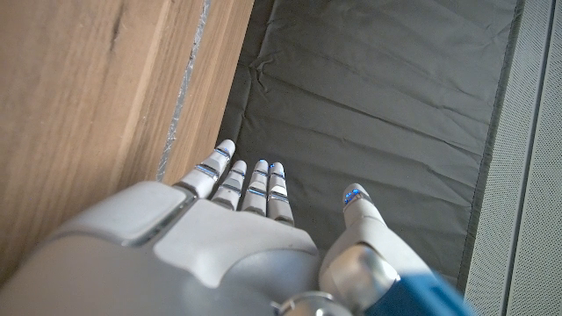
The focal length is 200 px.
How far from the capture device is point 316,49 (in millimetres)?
550

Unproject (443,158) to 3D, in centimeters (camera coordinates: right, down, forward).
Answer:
(48.6, -1.8, 60.1)

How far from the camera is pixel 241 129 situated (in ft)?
1.687

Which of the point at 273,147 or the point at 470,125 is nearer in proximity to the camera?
the point at 273,147

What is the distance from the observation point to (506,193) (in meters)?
1.122

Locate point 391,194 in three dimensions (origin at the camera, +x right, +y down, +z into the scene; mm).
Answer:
(311, 79, 572)

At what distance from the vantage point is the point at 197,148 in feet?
1.193

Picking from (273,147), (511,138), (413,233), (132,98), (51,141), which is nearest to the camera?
(51,141)

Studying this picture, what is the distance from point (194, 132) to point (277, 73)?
0.990 feet

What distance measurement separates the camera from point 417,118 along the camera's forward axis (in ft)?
1.941

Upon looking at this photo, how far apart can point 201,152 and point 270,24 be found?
379mm

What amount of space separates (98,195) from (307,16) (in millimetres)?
605

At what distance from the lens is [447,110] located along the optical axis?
60.8cm

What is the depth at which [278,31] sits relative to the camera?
0.536 meters

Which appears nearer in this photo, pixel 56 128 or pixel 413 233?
pixel 56 128

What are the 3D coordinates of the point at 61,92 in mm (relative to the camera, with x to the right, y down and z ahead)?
(-121, -36, 107)

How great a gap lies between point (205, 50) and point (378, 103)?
48.5 centimetres

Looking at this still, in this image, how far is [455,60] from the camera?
61.6cm

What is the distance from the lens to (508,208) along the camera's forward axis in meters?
1.098

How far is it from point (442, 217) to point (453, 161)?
0.538 ft

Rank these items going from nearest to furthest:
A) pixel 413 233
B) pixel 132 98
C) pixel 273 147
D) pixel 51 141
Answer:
pixel 51 141 < pixel 132 98 < pixel 273 147 < pixel 413 233

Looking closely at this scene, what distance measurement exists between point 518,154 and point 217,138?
1609 millimetres

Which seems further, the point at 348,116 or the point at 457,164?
the point at 457,164
